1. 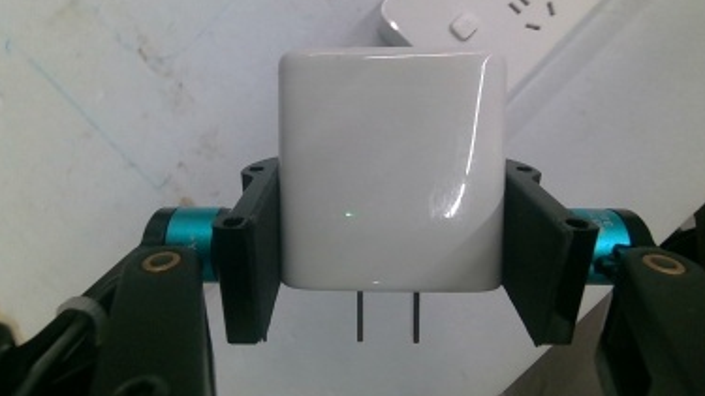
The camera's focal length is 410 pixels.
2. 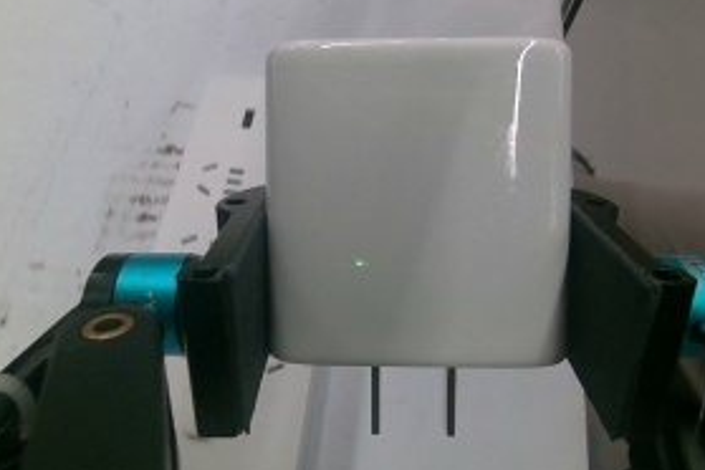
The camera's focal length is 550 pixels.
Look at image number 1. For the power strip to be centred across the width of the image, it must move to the left.
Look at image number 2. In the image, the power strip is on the left.
